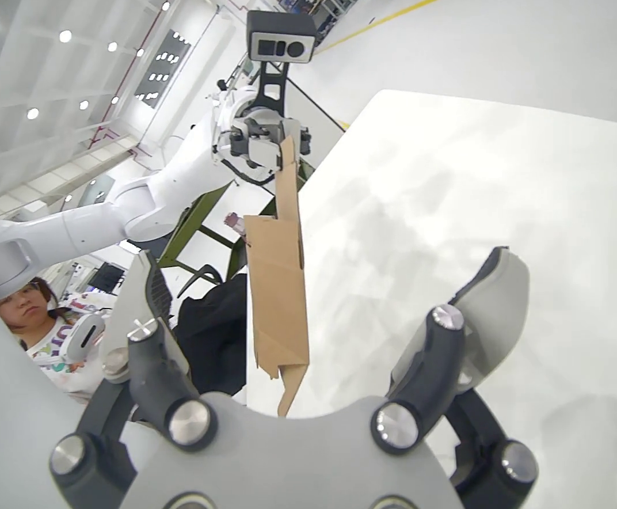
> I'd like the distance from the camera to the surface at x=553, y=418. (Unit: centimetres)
17.8
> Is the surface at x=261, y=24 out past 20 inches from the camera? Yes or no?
No.
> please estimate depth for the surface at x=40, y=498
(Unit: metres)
0.310
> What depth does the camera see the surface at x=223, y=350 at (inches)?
32.0
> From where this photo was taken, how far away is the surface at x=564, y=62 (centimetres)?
94.3
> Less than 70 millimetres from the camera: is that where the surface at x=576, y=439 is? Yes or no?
No.
